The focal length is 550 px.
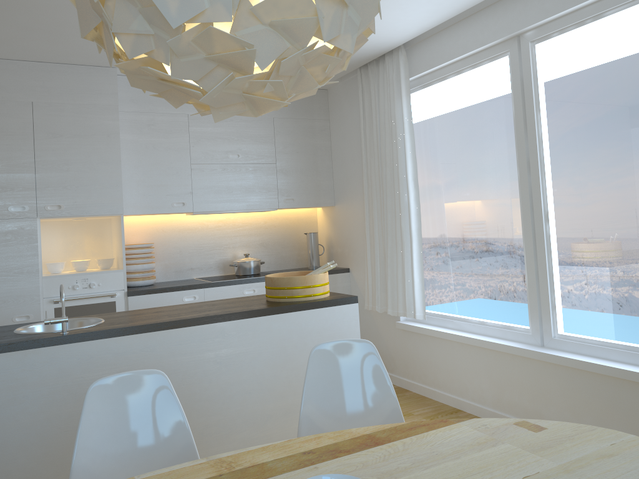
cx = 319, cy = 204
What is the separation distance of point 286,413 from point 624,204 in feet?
6.83

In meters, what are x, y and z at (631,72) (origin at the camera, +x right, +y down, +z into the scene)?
(1.60, -0.68, 2.83)

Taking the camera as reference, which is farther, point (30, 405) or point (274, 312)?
point (274, 312)

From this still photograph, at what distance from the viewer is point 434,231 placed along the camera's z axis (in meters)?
4.24

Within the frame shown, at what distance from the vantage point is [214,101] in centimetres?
102

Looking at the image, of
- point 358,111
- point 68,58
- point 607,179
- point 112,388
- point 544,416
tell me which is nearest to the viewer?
point 112,388

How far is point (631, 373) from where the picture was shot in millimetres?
2741

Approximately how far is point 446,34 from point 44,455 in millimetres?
3447

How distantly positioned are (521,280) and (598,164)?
896mm

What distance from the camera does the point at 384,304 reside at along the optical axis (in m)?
4.55

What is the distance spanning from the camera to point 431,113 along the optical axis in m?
4.23

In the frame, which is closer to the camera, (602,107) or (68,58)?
(602,107)

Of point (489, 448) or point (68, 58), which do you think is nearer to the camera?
point (489, 448)

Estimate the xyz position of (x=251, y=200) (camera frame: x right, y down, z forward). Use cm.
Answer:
(-62, -4, 500)

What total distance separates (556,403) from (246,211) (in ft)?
9.59

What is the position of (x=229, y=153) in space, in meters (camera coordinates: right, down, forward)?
(-0.80, -0.46, 4.94)

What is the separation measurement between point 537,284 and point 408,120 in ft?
5.21

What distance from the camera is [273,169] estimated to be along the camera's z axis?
5124 millimetres

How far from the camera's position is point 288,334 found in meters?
2.92

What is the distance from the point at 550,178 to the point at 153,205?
10.0ft

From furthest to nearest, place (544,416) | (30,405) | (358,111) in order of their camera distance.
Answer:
(358,111)
(544,416)
(30,405)

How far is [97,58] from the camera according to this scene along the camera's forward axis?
13.5ft

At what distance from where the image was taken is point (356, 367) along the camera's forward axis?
2.18 metres
